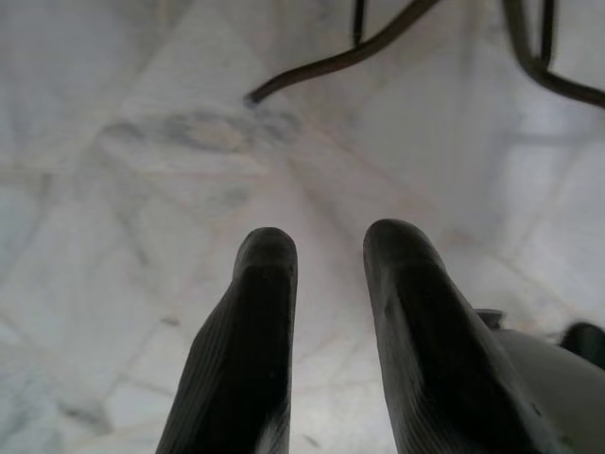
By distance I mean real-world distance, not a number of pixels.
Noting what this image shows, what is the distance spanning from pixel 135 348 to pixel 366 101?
604 mm

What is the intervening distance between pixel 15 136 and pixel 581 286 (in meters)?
1.120

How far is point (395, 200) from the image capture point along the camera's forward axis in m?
0.642

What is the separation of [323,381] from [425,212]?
12.91 inches

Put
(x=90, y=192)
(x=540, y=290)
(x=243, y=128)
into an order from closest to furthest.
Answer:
(x=540, y=290) → (x=243, y=128) → (x=90, y=192)

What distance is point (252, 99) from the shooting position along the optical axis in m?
0.674

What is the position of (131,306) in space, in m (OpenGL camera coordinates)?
(-0.319, -0.147, -0.710)

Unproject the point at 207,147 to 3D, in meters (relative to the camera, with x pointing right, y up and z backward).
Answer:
(-0.178, 0.146, -0.704)

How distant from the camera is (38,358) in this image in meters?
0.764

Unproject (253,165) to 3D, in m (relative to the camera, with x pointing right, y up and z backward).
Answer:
(-0.090, 0.109, -0.680)

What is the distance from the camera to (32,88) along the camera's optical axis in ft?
2.742

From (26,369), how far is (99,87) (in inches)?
23.33

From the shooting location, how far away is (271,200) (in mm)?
670

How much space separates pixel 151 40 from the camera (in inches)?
31.61

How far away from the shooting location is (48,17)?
2.764 ft

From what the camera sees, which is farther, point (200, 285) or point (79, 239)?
point (79, 239)

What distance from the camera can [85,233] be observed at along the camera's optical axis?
2.495ft

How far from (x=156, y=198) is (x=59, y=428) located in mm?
480

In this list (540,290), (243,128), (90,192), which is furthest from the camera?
(90,192)

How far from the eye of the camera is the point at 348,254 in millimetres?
648

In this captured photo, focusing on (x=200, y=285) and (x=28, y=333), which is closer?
(x=200, y=285)

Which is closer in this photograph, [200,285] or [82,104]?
[200,285]

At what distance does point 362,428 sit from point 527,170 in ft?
1.630
